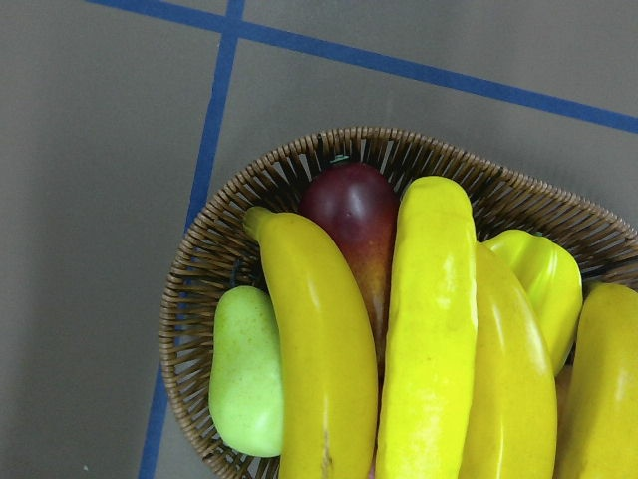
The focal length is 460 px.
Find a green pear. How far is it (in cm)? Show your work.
Position in the image: (244, 369)
Endpoints: (246, 286), (246, 454)
Size in the image = 454 − 286 = 168 px
Physical size ≈ 8.8 cm
Distance from the camera = focal length × physical size / size in the image = 460 × 8.8 / 168 = 24.1 cm
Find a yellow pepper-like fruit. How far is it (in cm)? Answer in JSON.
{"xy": [542, 275], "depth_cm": 25.2}
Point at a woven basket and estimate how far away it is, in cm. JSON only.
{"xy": [198, 269], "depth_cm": 26.2}
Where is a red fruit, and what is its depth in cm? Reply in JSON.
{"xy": [355, 215], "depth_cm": 23.7}
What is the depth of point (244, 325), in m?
0.248
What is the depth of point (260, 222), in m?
0.238
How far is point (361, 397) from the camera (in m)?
0.196
